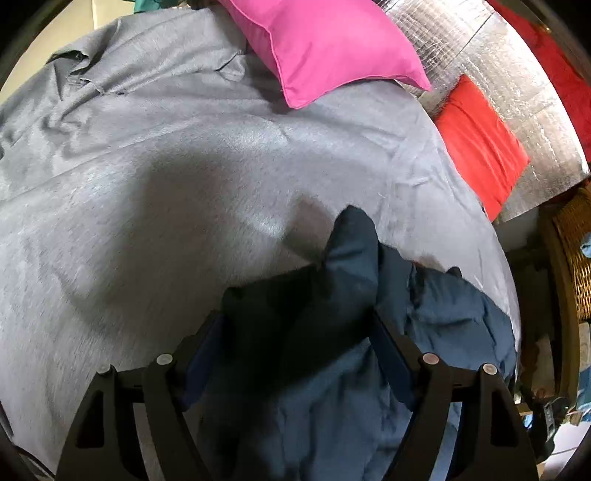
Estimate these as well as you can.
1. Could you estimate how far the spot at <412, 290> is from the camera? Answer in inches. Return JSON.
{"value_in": 5.7}
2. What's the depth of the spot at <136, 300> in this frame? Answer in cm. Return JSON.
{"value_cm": 11.1}
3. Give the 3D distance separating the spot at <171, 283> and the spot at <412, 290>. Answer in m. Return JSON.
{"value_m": 0.162}
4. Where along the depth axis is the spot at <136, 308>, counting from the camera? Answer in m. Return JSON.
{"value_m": 0.109}
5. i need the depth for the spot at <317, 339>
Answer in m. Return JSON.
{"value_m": 0.103}
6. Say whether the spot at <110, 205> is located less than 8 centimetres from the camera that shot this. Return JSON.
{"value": false}
